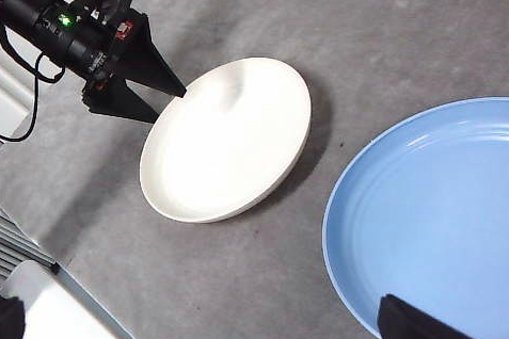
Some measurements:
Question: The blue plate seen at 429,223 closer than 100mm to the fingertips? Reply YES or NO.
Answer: NO.

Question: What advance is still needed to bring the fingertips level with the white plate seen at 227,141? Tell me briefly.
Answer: Roughly 394mm ahead of the tips.

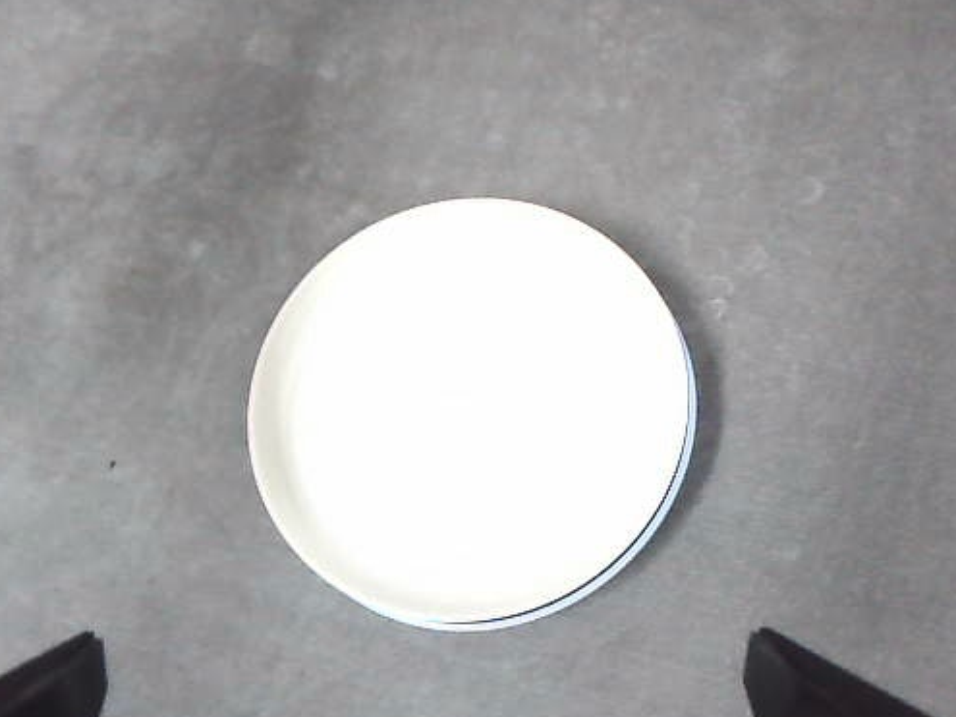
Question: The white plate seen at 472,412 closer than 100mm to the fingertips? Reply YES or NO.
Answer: NO.

